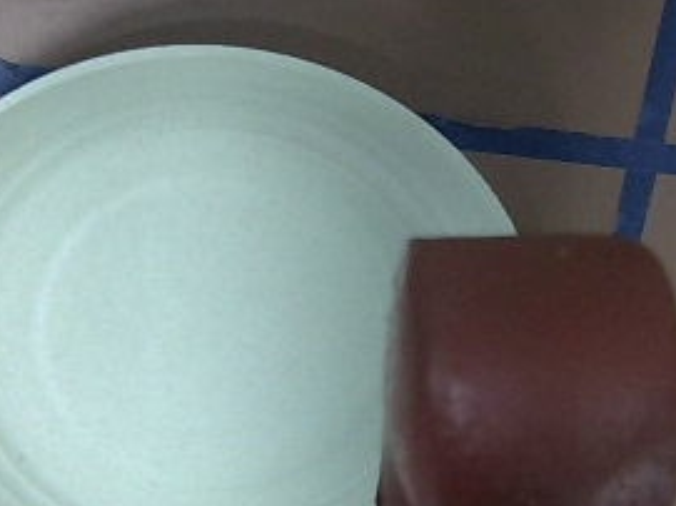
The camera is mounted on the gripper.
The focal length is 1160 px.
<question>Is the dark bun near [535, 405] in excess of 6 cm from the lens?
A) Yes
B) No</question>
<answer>A</answer>
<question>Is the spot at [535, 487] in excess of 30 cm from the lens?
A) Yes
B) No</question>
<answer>B</answer>
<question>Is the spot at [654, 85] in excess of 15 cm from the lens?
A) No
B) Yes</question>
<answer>B</answer>
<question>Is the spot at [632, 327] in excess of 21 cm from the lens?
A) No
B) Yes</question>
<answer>A</answer>
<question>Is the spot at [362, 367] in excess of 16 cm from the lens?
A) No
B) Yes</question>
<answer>B</answer>
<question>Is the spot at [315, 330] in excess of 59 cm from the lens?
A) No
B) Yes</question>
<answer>A</answer>
